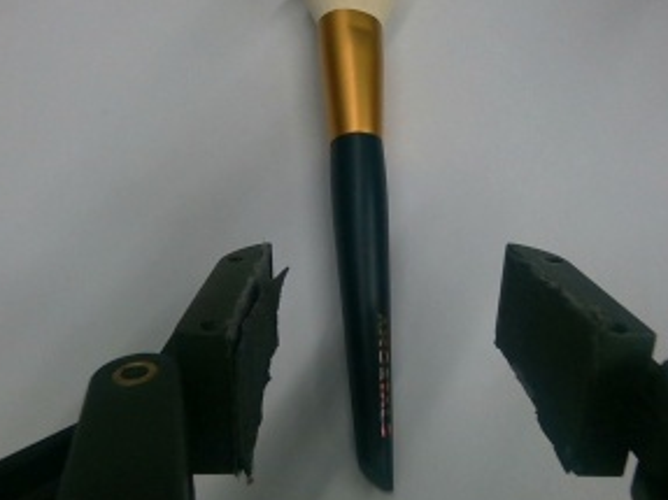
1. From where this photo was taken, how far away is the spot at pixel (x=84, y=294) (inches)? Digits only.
5.8
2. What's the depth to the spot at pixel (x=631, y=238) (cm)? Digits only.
16.2
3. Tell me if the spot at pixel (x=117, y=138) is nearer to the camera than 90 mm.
No
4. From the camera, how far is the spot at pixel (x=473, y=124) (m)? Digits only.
0.173
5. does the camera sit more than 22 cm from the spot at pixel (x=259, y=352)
No
